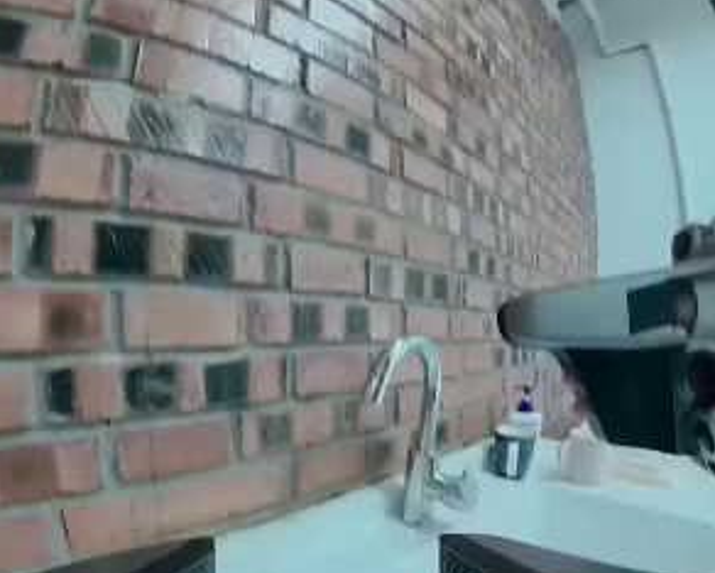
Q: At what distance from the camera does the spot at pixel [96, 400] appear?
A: approximately 253 mm
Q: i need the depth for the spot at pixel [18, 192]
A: approximately 226 mm
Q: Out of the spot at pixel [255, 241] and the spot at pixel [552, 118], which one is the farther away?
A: the spot at pixel [552, 118]
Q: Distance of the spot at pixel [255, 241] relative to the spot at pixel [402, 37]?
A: approximately 464 mm
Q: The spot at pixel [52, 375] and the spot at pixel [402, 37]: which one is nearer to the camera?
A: the spot at pixel [52, 375]
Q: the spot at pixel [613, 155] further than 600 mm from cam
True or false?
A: true
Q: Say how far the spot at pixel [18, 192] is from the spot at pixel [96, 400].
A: approximately 181 mm
